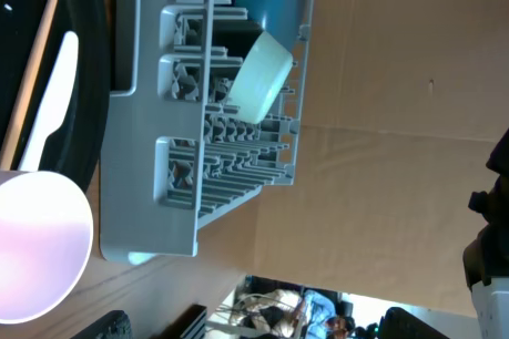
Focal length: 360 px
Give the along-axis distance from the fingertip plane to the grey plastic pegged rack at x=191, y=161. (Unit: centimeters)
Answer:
~24.3 centimeters
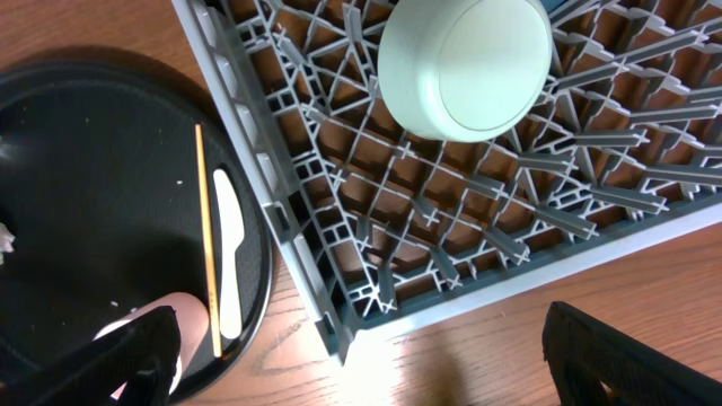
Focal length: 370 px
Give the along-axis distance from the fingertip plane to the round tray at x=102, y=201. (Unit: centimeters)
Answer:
~26.0 centimeters
